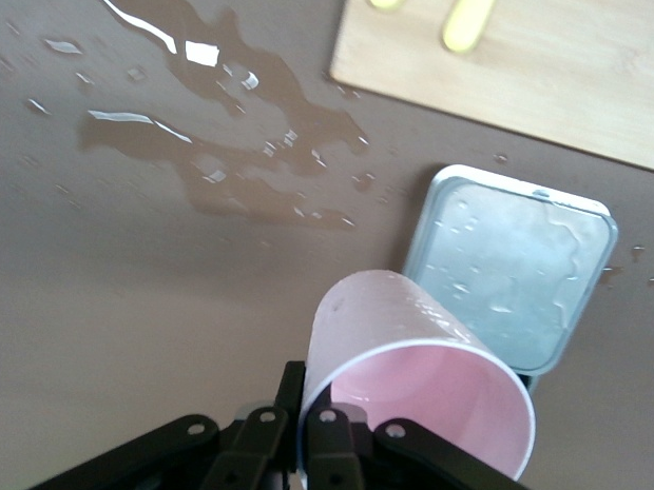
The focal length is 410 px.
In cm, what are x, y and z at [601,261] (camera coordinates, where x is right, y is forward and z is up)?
(20.9, 30.5, -1.3)

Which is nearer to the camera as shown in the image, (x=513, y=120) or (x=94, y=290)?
(x=513, y=120)

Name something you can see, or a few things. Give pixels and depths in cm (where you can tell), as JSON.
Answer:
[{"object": "scale", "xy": [520, 274], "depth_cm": 30.8}, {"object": "cup wall", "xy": [415, 348]}]

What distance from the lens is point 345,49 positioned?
28.2 cm

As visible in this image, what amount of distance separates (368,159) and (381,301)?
185 mm

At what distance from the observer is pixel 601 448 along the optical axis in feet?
1.350

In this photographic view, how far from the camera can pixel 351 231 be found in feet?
1.111

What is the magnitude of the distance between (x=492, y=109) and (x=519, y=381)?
22.9 centimetres

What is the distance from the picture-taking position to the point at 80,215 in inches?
13.12

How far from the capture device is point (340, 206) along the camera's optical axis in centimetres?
33.2

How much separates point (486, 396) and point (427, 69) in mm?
226

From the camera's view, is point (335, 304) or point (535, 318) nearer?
point (335, 304)

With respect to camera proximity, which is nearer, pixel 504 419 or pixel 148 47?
pixel 504 419

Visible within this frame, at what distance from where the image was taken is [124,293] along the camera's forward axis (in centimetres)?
35.5

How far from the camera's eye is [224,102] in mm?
307

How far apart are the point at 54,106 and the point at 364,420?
32.3 cm

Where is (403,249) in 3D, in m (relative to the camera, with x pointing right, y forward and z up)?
(0.064, 0.343, -0.004)

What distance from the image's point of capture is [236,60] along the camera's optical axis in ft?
0.978
